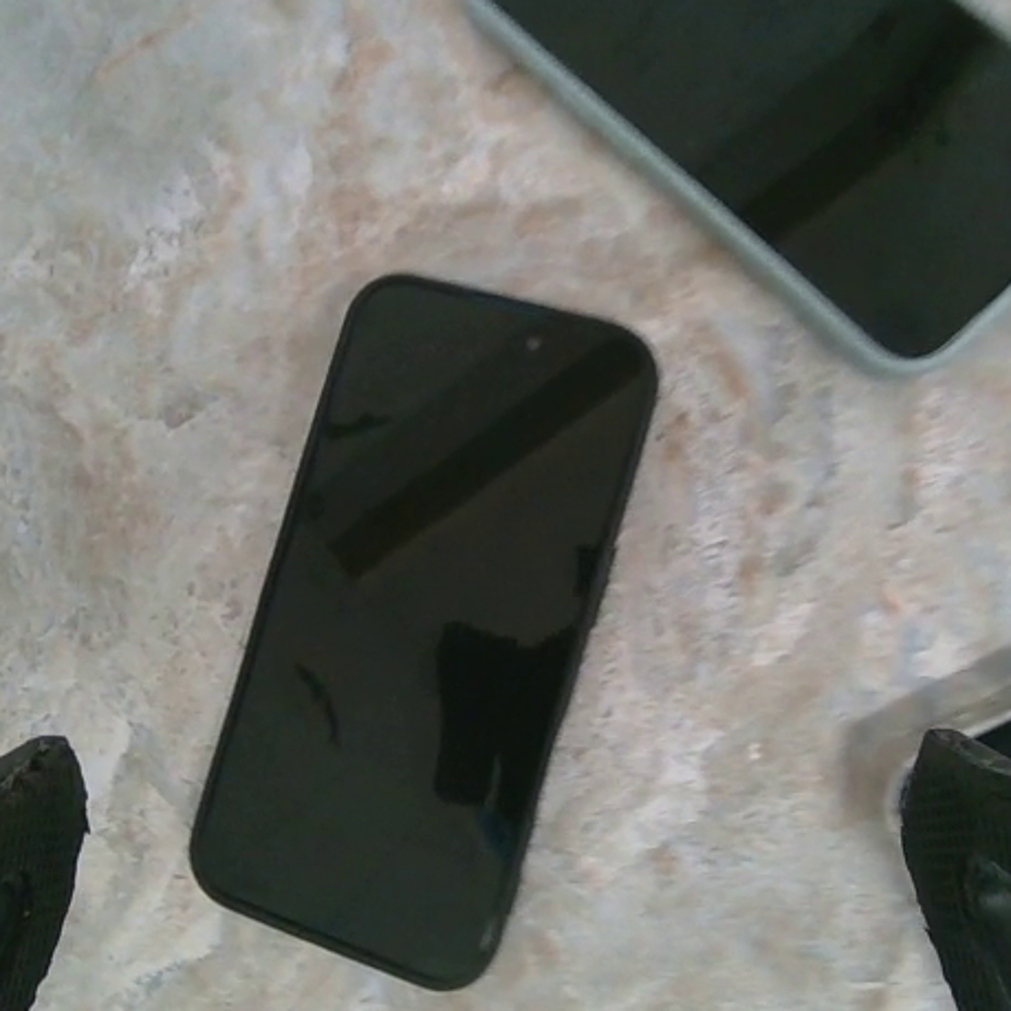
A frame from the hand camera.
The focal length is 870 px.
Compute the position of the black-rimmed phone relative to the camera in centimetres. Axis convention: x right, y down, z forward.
-1.2, 3.1, 19.4
